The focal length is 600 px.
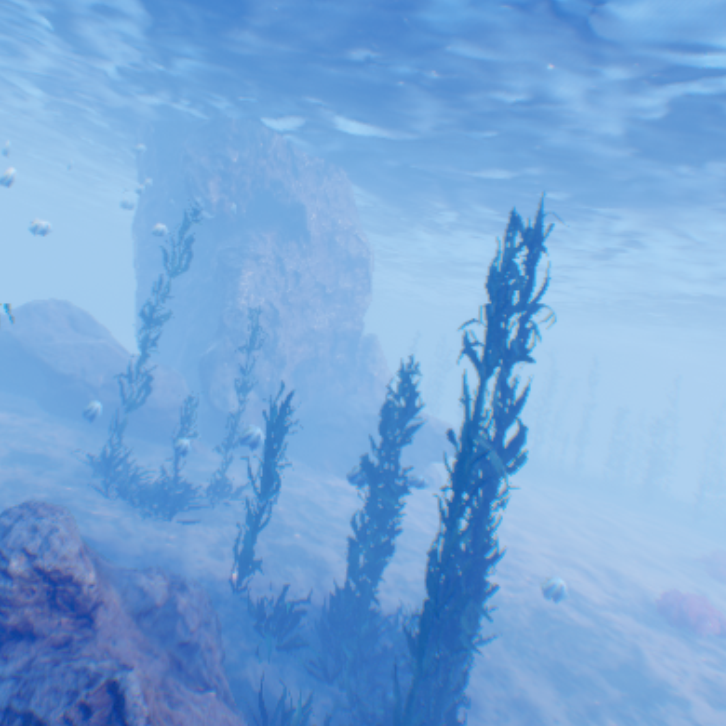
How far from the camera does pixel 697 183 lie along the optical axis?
19746mm

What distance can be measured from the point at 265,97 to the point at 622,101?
11.1 m

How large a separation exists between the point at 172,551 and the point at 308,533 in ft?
15.3

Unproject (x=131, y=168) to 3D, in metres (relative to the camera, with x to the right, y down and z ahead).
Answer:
(-15.23, -12.75, 36.07)

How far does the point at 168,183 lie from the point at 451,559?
2166 centimetres

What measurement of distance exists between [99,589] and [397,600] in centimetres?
818

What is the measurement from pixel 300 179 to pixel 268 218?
2.61 metres

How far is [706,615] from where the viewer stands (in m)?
17.8

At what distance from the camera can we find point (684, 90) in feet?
46.7

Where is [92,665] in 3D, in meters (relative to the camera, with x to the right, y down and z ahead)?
(-3.03, 3.29, 6.78)

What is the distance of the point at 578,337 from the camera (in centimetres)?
7426

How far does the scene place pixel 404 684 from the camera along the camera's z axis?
11.8m

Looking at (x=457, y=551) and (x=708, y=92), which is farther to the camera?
(x=708, y=92)

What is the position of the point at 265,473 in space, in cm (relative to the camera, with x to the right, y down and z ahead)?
(-201, 213, 1211)

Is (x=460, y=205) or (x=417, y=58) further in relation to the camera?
(x=460, y=205)

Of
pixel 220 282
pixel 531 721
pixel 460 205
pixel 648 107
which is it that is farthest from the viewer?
pixel 460 205

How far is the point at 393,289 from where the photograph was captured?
70071 mm

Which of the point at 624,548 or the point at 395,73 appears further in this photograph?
the point at 624,548

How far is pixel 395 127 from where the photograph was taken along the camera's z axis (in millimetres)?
19966

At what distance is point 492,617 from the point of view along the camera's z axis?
50.5ft

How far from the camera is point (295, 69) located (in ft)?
55.4

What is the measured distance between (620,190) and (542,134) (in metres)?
5.08

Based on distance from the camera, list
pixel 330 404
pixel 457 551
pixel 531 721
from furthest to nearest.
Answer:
pixel 330 404 > pixel 531 721 > pixel 457 551
